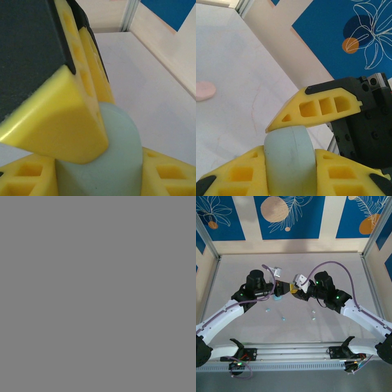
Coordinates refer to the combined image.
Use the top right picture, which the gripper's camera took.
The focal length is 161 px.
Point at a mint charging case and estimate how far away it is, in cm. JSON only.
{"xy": [287, 140], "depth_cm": 8.3}
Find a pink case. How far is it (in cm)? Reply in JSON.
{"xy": [202, 90], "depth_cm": 37.2}
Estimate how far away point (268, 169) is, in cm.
7.7
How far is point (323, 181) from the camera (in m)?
0.063
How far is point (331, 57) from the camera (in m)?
0.665
